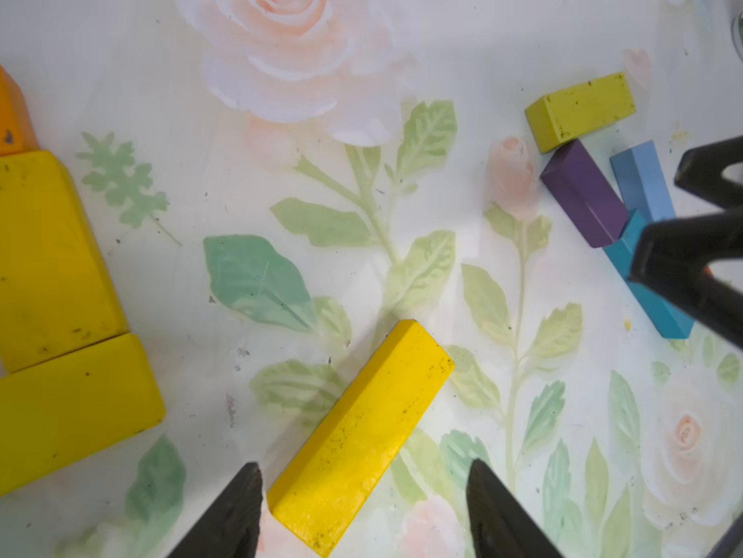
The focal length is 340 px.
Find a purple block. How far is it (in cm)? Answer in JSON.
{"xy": [574, 179], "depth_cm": 20.5}
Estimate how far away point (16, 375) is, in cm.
9.9
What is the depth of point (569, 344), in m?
0.210
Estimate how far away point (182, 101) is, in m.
0.136
